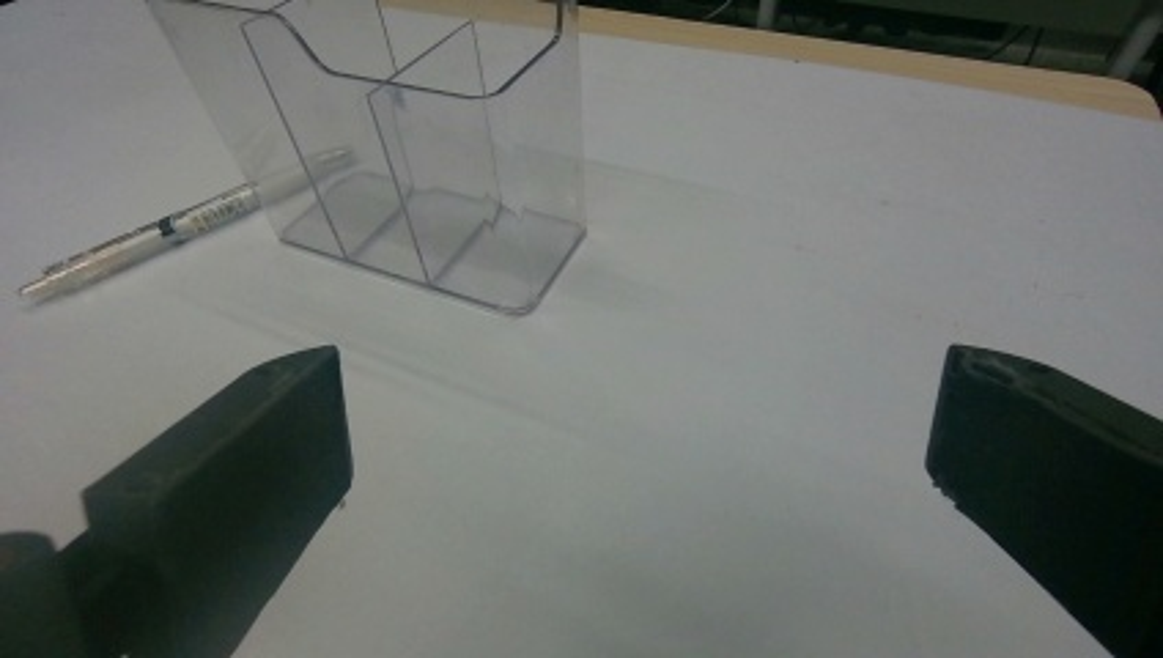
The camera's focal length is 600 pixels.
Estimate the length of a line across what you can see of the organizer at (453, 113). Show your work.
Real span ≈ 13.3 cm
Opposite edges: (234, 156), (580, 156)
Span in the image = 580 - 234 = 346 px
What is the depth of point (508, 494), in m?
0.176
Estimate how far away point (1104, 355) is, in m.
0.199
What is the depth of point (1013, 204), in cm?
25.2
